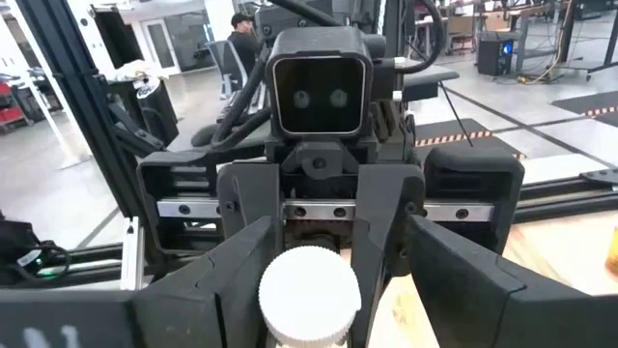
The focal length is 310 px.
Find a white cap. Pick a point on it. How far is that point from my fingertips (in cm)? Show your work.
Where the fingertips would meet: pixel (343, 229), depth ~ 10.9 cm
White cap: pixel (310, 293), depth ~ 7.9 cm
Forward = object depth - fingertip depth = 7.9 - 10.9 = -3.0 cm
Right of the fingertips ~ -1.1 cm
Down from the fingertips ~ 1.1 cm
Total distance = sqrt(forward**2 + right**2 + down**2) = sqrt((-3.0)**2 + (-1.1)**2 + 1.1**2) = 3.4 cm
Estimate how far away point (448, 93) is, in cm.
394.0
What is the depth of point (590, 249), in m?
0.396
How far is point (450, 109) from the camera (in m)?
3.390
